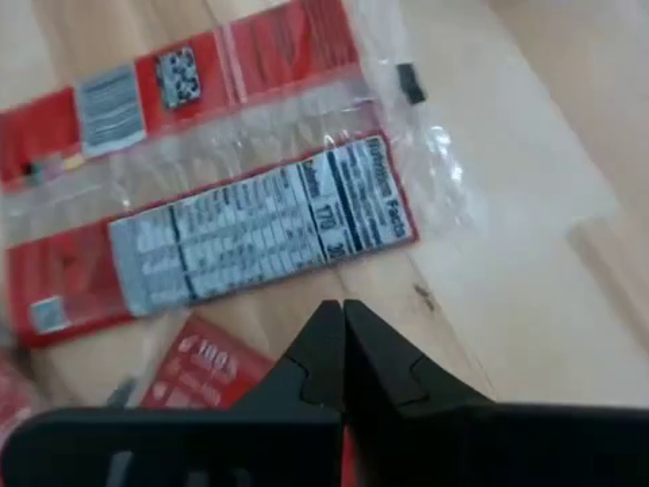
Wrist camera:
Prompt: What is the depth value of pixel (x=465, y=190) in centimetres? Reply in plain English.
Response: Its depth is about 16.4 centimeters.

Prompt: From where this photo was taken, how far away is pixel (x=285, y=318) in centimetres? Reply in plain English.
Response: Roughly 16.4 centimeters from the viewpoint.

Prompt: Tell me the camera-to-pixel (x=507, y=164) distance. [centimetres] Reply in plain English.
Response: That's 16.4 centimeters.

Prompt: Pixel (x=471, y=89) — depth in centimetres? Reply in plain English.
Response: I'd say 17.0 centimeters.

